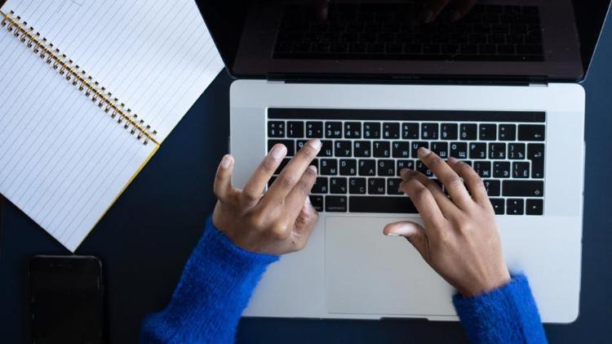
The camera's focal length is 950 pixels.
Prompt: How far does the shift key at <523, 188> lie from the point of view of this shot? Give it in millimetres.
Response: Approximately 940 mm.

Prompt: How far does point <38, 157> lie from the point of view of this shot? Give it in millimetres.
Response: Approximately 997 mm.

Prompt: How far does the laptop keyboard at <396, 145> lie from the point of view of this shot? Give it in millimetres.
Response: Approximately 947 mm.

Prompt: How far does the spacebar key at <381, 204> lie from the point of view of this shot? Give it in millimetres.
Response: Approximately 950 mm.

Prompt: How far does point <267, 114> lie from the point of view of this shot? Give it in millimetres.
Response: Approximately 953 mm.

